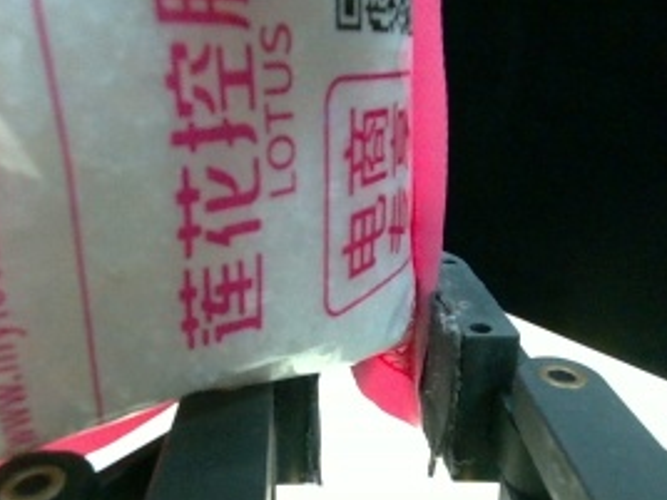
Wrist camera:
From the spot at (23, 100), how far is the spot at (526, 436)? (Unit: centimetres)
6.6

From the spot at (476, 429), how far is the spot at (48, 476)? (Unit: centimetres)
5.5

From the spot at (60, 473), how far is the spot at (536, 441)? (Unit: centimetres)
5.4

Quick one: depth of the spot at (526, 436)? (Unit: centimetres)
6.8

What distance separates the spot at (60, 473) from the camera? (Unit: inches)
2.3

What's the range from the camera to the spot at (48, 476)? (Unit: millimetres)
57

